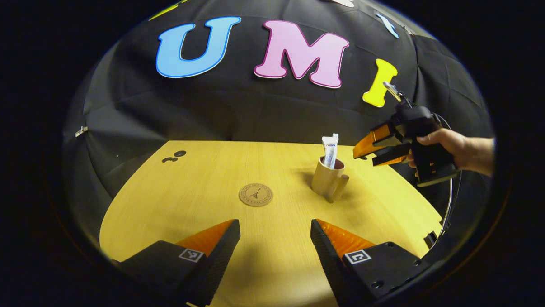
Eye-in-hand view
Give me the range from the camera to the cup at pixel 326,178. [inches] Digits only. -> 14.0
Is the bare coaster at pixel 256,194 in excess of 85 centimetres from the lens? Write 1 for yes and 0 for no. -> 0
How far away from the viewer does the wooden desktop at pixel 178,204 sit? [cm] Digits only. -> 28.9
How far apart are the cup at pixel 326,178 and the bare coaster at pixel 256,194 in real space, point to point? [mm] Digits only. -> 193
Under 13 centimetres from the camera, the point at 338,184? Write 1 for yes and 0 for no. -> 0
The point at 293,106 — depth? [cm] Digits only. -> 55.4
